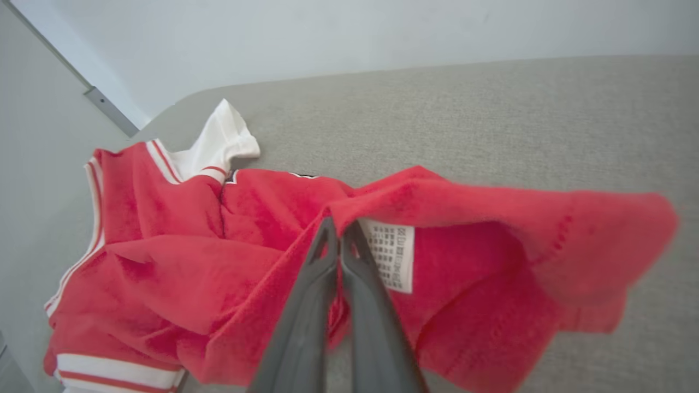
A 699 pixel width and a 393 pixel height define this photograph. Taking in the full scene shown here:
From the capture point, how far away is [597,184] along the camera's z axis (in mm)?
157

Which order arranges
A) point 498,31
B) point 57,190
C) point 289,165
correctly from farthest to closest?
point 57,190 > point 498,31 > point 289,165

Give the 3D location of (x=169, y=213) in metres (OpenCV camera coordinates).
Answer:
(-0.162, -0.003, 0.234)

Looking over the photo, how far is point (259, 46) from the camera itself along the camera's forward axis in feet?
1.840

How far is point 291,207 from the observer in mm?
205

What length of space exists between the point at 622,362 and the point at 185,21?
2.773 ft

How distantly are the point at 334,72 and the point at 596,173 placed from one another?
50.1 cm

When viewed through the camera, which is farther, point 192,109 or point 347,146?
point 192,109

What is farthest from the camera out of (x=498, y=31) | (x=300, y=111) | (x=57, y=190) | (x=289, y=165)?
(x=57, y=190)

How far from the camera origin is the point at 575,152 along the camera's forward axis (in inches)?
6.90

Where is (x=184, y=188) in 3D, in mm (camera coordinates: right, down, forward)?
(-154, -26, 243)

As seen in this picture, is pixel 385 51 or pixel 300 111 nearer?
pixel 300 111

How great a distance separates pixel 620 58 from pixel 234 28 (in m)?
0.642

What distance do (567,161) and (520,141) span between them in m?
0.034

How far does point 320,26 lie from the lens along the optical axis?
1.589ft

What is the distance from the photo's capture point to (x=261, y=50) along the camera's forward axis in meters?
0.570

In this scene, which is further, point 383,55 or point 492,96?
point 383,55

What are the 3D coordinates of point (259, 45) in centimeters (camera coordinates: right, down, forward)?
(-19.6, -36.5, 56.0)

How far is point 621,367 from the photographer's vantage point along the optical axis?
10.8 cm

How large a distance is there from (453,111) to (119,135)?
1152 mm

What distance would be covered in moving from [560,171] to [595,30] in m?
0.345

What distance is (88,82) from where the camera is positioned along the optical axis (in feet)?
2.747

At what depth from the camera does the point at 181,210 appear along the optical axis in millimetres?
228
